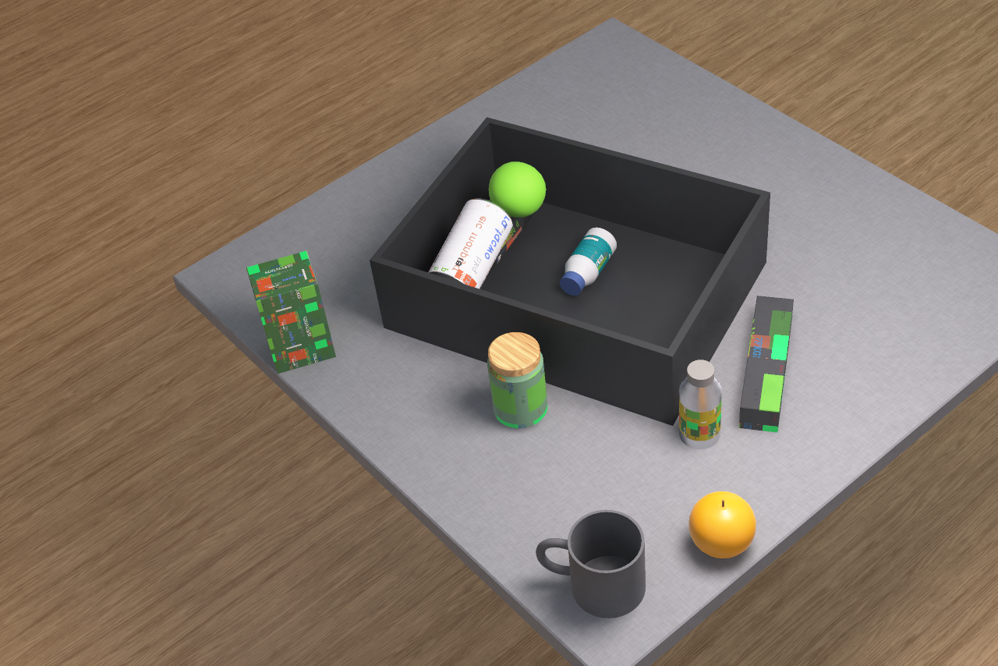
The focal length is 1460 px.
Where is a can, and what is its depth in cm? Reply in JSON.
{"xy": [473, 243], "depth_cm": 178.9}
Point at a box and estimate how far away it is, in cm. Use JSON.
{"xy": [766, 364], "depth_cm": 171.2}
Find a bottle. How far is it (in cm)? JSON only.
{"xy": [700, 406], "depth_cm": 162.8}
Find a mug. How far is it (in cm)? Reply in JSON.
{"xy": [605, 552], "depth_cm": 158.3}
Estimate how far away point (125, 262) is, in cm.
291.7
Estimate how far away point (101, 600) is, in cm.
235.7
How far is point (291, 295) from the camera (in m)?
1.74
